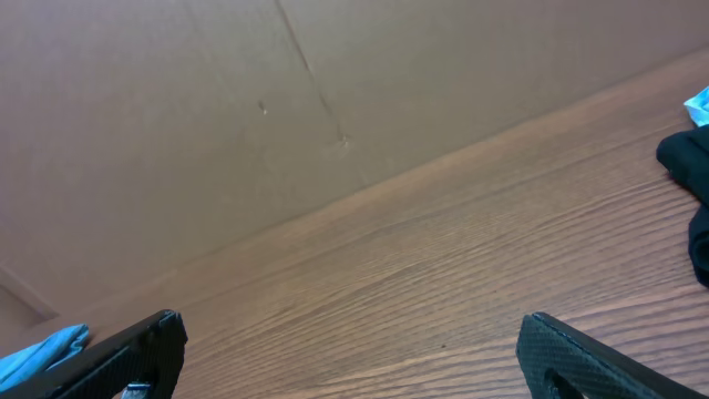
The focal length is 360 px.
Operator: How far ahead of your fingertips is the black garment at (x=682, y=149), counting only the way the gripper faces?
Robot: 9.4 in
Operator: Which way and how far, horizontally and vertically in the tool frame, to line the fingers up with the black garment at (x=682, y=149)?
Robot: right 11.6 in, then down 0.8 in
